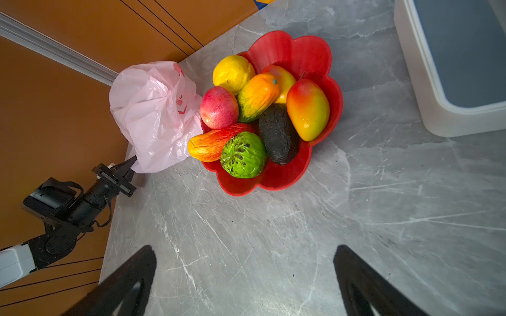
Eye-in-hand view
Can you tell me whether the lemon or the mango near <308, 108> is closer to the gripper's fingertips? The mango.
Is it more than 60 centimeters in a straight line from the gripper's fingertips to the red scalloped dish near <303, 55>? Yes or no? No.
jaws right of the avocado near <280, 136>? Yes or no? No.
